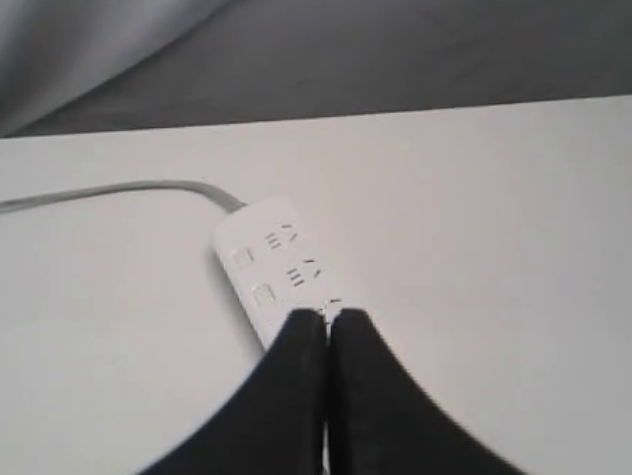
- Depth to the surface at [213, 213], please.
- 59.9 centimeters
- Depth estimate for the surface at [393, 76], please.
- 93.3 centimeters
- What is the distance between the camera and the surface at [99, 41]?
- 94.2 centimeters
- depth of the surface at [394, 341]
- 46.7 centimeters
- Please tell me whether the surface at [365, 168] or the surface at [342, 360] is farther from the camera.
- The surface at [365, 168]
